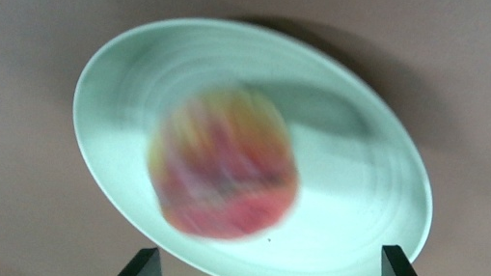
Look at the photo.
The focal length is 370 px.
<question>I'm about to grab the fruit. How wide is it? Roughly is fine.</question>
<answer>Just about 87 mm.</answer>
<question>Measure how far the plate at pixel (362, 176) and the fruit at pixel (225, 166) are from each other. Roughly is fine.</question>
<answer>Looks like 81 mm.</answer>
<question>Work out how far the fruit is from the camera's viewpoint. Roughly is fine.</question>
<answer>Estimated at 208 mm.</answer>
